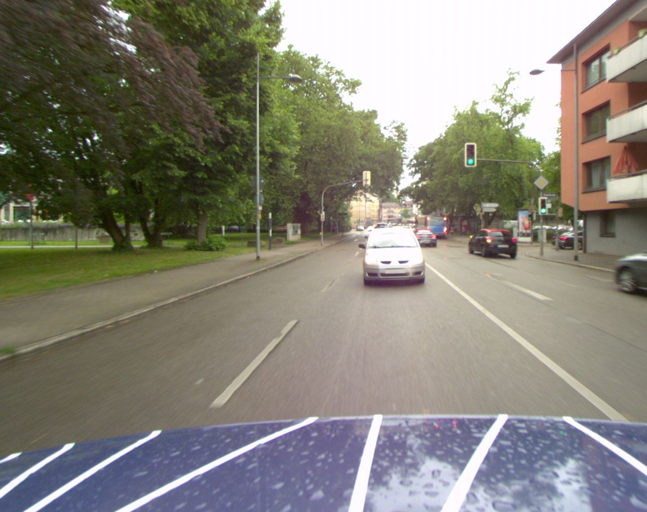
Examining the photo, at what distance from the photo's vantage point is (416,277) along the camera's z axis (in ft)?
32.6

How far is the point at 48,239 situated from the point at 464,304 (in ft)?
149

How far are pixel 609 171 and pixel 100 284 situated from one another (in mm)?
21874

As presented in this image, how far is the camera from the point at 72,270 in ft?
48.4

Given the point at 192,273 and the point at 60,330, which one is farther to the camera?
the point at 192,273

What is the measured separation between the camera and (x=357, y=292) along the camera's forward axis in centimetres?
963

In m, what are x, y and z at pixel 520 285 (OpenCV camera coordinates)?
(5.55, 0.84, 9.70)

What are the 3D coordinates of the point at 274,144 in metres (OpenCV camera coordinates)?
(-2.63, -6.43, 21.61)

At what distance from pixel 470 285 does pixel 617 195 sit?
10.5 m

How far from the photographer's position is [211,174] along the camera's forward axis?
2118cm

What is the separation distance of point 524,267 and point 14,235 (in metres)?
47.0

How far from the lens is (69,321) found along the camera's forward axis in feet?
25.4

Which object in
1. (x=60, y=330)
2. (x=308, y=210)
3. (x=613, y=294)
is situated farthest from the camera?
(x=308, y=210)

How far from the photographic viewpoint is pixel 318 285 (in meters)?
11.2

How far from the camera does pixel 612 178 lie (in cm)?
1592

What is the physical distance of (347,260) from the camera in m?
19.2

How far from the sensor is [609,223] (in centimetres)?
1720

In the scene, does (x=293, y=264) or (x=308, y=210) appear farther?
(x=308, y=210)

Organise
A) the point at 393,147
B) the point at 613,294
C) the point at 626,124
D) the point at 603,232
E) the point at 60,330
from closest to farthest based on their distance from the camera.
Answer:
the point at 60,330 → the point at 613,294 → the point at 626,124 → the point at 603,232 → the point at 393,147

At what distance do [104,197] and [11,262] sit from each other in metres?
5.54

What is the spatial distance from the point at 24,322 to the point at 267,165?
14.3 meters

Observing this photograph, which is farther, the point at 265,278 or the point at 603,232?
the point at 603,232

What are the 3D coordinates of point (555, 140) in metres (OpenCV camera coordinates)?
(24.36, -12.03, 34.77)
